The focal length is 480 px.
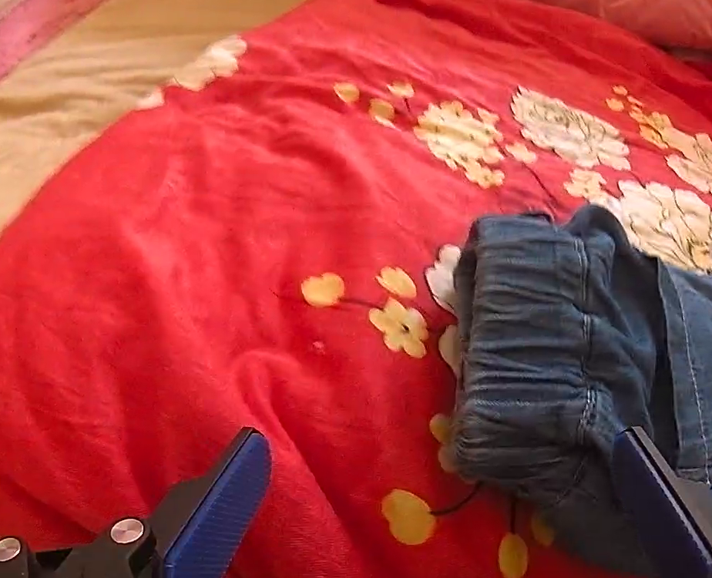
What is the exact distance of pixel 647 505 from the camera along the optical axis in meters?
0.077

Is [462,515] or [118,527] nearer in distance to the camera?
[118,527]

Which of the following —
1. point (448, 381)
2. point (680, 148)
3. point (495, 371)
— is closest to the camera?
point (495, 371)

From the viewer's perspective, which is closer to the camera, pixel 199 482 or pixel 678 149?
pixel 199 482

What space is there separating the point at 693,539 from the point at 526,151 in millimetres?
299

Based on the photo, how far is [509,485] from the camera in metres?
0.122

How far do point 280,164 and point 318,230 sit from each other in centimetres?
5.4

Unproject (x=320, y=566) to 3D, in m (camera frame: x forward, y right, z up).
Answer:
(0.122, -0.013, -0.080)

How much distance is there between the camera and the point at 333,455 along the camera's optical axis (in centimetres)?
14.3

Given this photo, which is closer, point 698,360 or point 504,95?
point 698,360

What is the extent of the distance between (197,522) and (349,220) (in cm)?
15.6

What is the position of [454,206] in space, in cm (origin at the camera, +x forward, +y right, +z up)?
(24.6, 5.1, 4.4)

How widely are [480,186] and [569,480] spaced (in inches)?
7.65

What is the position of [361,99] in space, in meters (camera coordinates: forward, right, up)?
(0.307, 0.001, 0.130)

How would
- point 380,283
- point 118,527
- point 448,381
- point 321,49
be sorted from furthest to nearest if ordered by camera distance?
point 321,49, point 380,283, point 448,381, point 118,527

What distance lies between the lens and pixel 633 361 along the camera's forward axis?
0.128 m

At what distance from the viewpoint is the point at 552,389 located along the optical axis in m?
0.121

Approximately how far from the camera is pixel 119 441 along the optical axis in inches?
5.03

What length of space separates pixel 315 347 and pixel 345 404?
2.5cm

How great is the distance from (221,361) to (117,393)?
37 millimetres

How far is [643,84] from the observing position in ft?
1.509

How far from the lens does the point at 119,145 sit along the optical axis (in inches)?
8.97

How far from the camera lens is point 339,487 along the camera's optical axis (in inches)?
5.42
